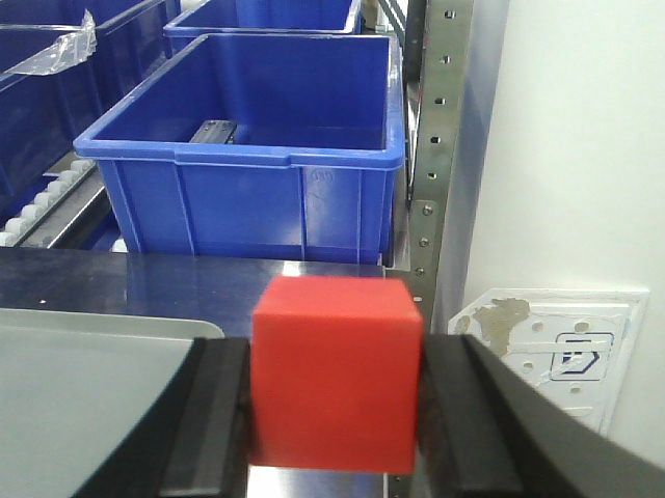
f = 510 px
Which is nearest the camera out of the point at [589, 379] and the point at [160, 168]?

The point at [160, 168]

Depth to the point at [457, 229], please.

Approx. 86.0cm

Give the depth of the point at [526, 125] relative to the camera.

Approx. 70.7cm

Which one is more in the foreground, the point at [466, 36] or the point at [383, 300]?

The point at [383, 300]

